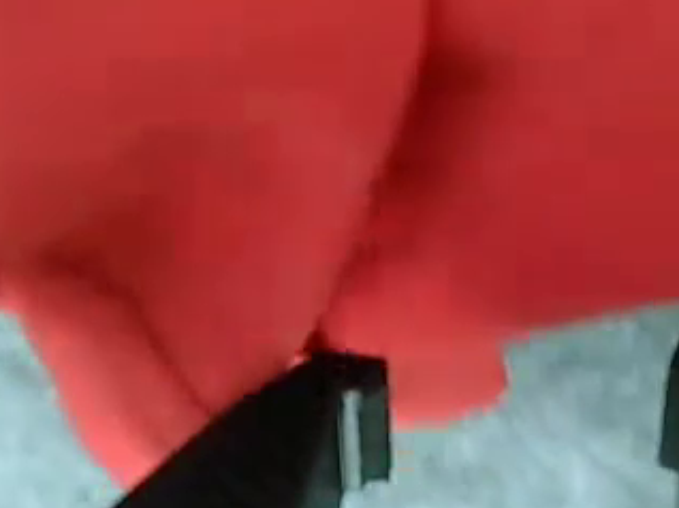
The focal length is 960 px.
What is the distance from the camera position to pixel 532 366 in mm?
137

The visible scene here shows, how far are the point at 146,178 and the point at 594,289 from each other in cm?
5.9

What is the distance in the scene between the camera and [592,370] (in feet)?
0.453

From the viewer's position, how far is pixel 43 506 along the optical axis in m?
0.150

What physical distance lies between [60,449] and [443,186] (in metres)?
0.067

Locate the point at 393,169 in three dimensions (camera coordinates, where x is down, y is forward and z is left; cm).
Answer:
(-1.1, 12.0, -0.7)

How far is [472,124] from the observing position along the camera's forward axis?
117 millimetres

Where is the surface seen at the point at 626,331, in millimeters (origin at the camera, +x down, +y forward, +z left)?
(11, 134, -41)

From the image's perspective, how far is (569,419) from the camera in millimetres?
143

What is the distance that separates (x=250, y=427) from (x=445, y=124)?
43 millimetres

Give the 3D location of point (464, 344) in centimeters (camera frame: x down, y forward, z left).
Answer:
(1.2, 13.1, -1.7)

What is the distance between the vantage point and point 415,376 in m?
0.134

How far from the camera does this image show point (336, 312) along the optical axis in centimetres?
13.1

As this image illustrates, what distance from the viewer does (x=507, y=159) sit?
0.119 m

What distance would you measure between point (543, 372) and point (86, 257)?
6.5 cm

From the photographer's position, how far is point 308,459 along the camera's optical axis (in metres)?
0.107

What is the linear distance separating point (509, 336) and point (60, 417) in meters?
0.063

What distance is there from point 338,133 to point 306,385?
0.103 ft
